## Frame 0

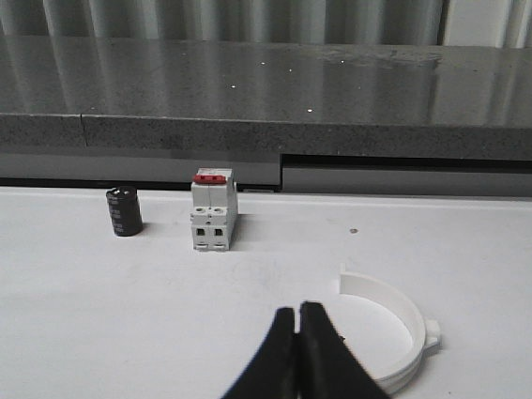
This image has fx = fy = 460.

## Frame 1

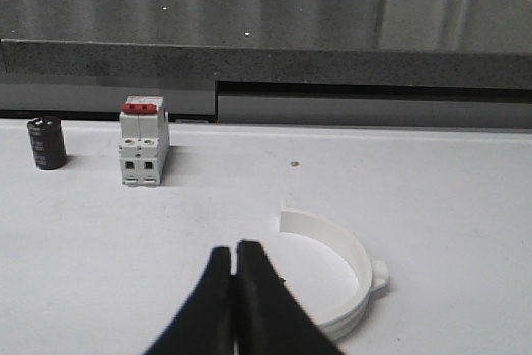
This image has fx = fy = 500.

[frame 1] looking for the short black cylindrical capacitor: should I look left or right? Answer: Left
